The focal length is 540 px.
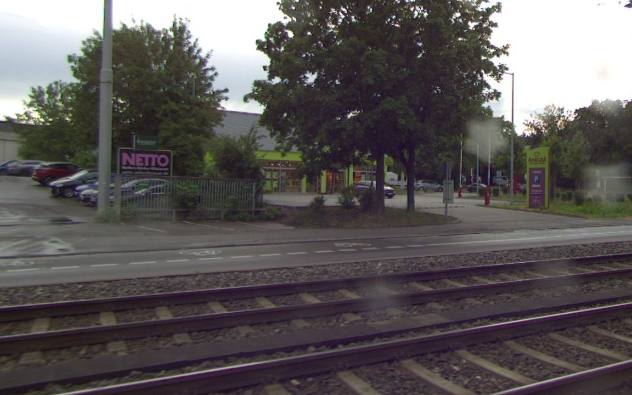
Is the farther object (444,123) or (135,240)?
(444,123)

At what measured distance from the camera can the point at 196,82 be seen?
38815mm

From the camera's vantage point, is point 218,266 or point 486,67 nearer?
point 218,266

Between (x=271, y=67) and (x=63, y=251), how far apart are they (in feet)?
38.6

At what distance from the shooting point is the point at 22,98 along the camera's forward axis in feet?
210

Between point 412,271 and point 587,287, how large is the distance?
2.81 m

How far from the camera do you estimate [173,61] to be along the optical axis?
36.3 meters

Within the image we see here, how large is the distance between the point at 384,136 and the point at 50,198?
20.6 metres

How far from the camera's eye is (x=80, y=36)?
43.0m

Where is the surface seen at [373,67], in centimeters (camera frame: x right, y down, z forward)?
(195, -416, 1779)

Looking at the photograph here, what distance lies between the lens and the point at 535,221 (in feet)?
73.0

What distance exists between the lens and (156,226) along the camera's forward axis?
19.1 m

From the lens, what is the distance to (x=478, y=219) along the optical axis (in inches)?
899

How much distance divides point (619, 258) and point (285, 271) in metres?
7.23

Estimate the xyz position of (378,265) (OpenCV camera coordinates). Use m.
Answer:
(1.15, 1.17, 9.72)

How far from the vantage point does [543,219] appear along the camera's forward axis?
23.2m

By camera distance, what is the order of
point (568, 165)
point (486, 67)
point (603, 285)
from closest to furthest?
point (603, 285) → point (486, 67) → point (568, 165)

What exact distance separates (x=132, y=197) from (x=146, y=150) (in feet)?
7.03

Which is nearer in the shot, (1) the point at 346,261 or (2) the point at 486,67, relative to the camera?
(1) the point at 346,261

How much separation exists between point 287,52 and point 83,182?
19.7m

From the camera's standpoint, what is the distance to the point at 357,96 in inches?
859

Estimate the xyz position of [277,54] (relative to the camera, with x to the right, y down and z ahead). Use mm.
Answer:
(-1306, -4794, 18982)

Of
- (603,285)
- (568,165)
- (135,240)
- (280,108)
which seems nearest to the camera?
(603,285)
